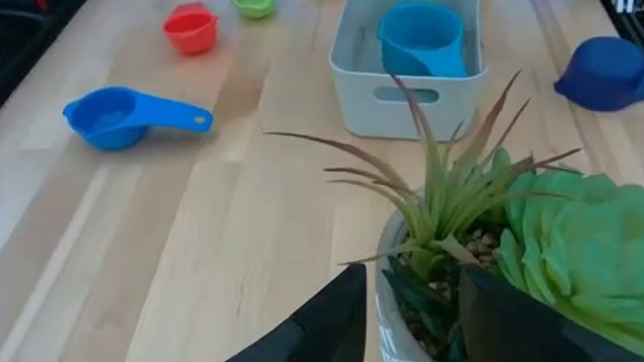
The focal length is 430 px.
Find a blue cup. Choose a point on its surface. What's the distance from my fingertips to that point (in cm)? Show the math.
Where the fingertips would meet: pixel (411, 279), depth ~ 11.0 cm
Blue cup: pixel (422, 27), depth ~ 46.5 cm
Forward = object depth - fingertip depth = 46.5 - 11.0 = 35.5 cm
Right of the fingertips ~ 4.6 cm
Down from the fingertips ~ -21.3 cm
Distance = sqrt(forward**2 + right**2 + down**2) = sqrt(35.5**2 + 4.6**2 + (-21.3)**2) = 41.7 cm
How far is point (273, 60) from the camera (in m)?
0.510
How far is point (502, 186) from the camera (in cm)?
17.8
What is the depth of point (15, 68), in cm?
49.3
